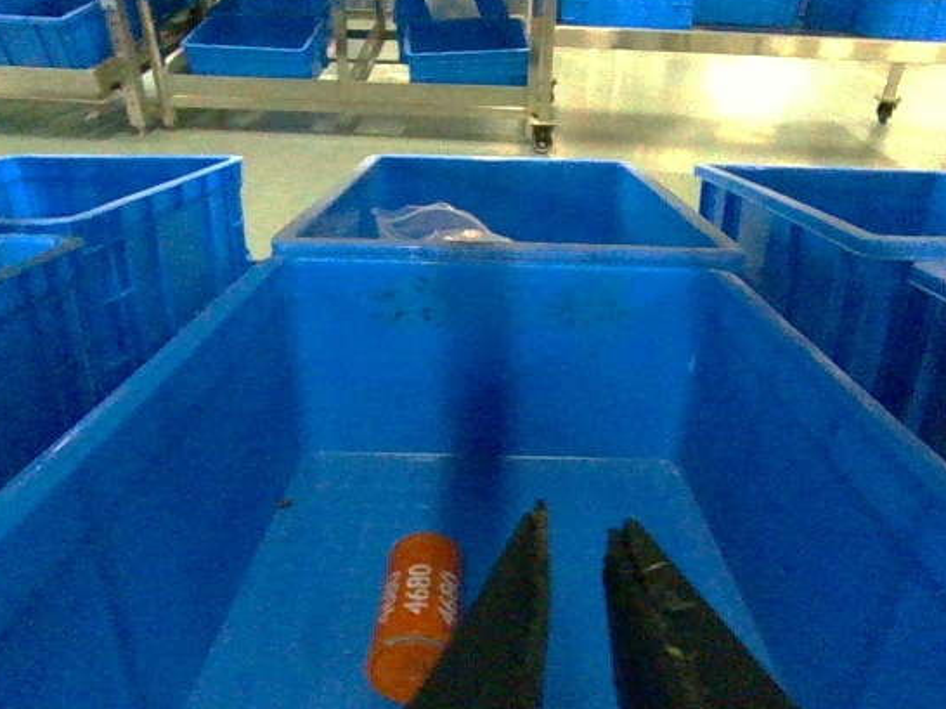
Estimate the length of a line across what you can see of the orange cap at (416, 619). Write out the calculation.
True span ≈ 8.8 cm
Edge pixels: (398, 702), (435, 533)
Span in the image = √((435 − 398)² + (702 − 533)²) = 173 px
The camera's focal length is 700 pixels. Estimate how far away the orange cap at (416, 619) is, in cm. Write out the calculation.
Distance from the camera = focal length × true span / span in the image = 700 × 8.8 / 173 = 35.6 cm
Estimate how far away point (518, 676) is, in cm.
6.6
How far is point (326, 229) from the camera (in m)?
0.608
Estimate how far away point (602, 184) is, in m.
0.923
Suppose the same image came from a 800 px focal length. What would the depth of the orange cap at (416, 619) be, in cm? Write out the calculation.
Distance from the camera = focal length × true span / span in the image = 800 × 8.8 / 173 = 40.7 cm
